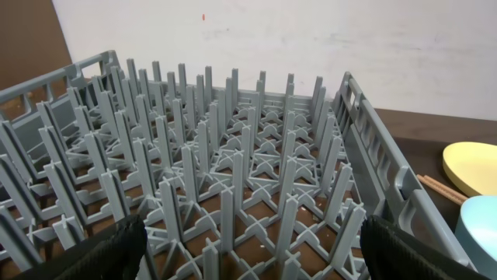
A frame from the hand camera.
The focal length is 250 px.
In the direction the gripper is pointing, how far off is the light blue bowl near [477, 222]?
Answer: 14.0 cm.
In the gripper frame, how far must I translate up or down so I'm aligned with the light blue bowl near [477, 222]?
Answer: Down 13.4 cm.
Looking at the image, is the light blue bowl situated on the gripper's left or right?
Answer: Right.
